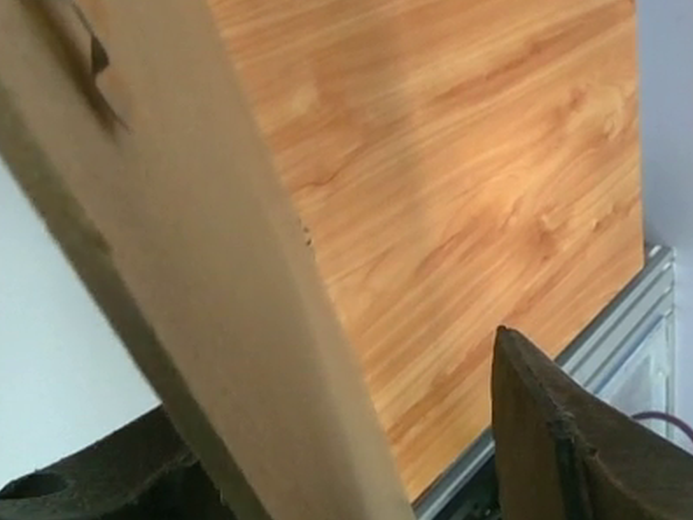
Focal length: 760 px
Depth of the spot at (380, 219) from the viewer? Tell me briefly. Approximately 43.9 centimetres.
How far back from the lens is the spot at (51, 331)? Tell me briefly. 31.6 centimetres from the camera.
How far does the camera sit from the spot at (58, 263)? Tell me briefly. Around 31.3 centimetres.
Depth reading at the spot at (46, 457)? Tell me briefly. Roughly 32.7 centimetres.
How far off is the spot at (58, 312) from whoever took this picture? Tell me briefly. Maybe 31.7 centimetres.
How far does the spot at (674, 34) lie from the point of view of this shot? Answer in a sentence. The camera is 64.3 centimetres from the spot at (674, 34).
